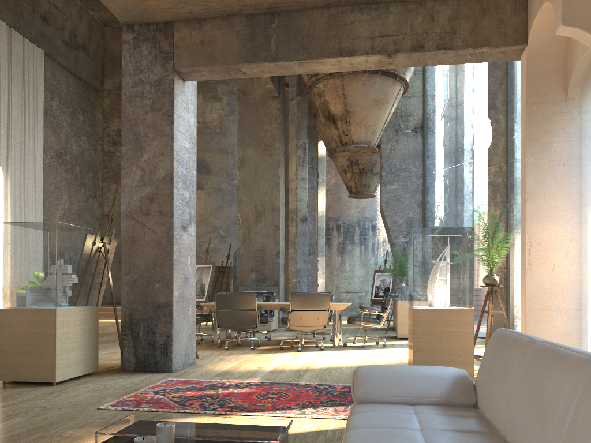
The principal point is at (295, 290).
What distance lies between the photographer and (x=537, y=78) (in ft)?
16.5

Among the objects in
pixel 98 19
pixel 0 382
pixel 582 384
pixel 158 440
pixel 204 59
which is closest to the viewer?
pixel 582 384

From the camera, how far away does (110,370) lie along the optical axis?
568 centimetres

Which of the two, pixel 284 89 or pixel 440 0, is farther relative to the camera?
pixel 284 89

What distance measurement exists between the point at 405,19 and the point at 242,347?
5.08 metres

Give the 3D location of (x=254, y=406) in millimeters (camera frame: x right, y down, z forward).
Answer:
(-310, 892, 3868)

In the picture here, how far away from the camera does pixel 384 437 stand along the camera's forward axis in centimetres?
180

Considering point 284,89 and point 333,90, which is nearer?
point 333,90

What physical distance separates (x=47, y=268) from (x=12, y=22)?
32071 millimetres

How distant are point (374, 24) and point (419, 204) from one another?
259 inches

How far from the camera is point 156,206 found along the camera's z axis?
5.57 meters

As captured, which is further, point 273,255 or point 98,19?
point 98,19

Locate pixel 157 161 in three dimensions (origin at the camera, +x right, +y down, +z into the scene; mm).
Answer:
(-1518, -1416, 5571)

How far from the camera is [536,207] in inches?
198

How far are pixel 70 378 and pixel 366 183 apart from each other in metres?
10.7

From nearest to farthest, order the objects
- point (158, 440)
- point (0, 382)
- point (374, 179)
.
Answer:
point (158, 440) < point (0, 382) < point (374, 179)

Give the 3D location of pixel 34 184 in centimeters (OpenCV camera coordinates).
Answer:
(-824, -335, 1604)

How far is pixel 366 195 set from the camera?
14.6m

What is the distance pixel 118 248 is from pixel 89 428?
18.4 m

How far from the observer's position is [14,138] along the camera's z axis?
15.1m

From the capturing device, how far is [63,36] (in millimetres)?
17718

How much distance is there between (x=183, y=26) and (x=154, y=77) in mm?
624

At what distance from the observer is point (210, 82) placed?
64.0ft
